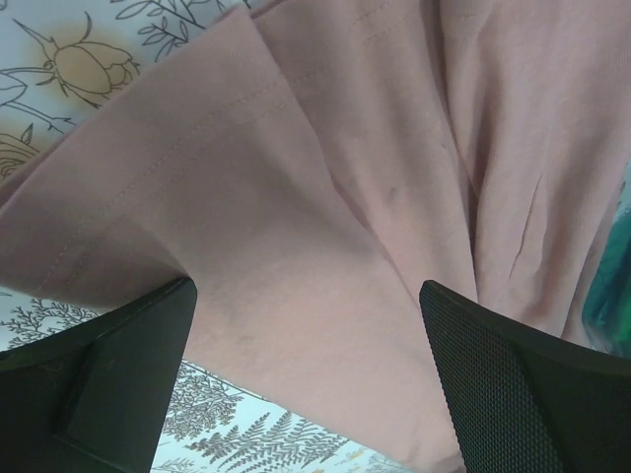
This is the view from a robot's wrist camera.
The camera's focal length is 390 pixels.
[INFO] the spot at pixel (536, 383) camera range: 73 mm
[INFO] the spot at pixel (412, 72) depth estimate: 119 mm
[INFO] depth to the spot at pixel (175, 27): 96 mm
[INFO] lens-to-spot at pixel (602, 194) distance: 179 mm
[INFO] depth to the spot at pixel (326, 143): 130 mm
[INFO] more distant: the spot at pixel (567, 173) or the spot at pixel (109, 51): The spot at pixel (567, 173)
